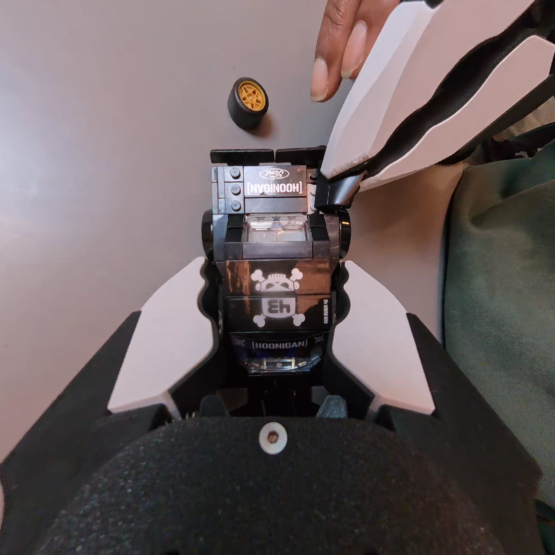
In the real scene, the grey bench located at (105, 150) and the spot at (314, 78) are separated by 4 inches, point to point.
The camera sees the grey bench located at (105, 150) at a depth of 5 inches.
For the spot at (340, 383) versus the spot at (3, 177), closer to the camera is the spot at (340, 383).
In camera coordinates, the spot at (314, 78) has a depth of 4 inches.
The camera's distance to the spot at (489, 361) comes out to 8 inches.
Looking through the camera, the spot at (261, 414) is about 5 inches away.
